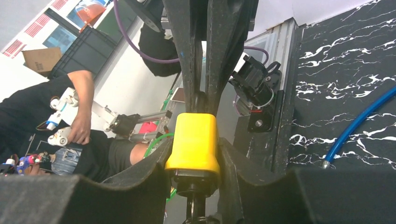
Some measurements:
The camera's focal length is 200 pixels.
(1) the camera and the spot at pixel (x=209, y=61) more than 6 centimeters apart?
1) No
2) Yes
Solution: 2
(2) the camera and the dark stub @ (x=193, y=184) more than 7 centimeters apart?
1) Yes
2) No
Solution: 1
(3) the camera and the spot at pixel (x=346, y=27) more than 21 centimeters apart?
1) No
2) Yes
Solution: 2
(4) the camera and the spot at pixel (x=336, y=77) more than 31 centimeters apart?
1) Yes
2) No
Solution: 1
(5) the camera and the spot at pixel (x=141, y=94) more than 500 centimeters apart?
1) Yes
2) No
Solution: 2
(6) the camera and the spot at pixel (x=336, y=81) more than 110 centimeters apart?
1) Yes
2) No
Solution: 2
